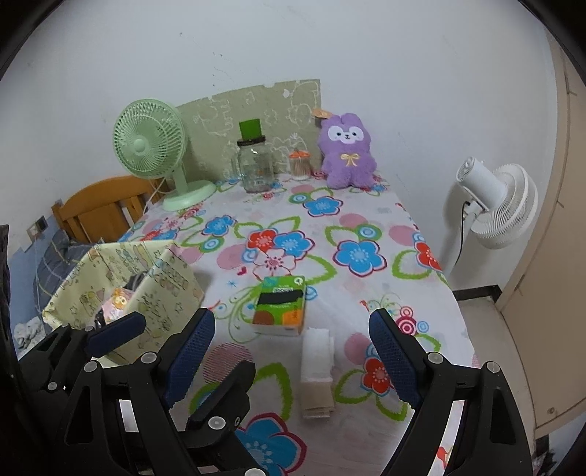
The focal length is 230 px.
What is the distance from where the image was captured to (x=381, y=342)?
98 millimetres

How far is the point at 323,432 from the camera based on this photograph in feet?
0.490

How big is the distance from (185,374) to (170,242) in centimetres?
20.0

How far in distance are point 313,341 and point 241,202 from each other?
15.98 inches

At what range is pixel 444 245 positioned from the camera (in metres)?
0.765

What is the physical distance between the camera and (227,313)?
0.890 feet

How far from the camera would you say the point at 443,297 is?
0.793ft

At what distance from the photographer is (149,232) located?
0.483m

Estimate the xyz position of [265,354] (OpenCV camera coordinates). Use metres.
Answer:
(-0.027, 0.110, 0.221)

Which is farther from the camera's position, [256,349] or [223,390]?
[256,349]

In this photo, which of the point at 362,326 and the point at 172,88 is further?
the point at 172,88

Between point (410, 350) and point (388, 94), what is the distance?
26.28 inches

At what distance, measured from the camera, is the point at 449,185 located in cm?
61.5

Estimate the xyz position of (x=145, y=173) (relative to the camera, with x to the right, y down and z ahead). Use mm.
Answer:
(-367, -195, 462)

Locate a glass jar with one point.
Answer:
(254, 164)

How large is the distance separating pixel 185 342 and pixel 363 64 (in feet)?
2.275

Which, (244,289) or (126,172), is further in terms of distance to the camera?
(126,172)

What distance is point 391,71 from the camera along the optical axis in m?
0.432
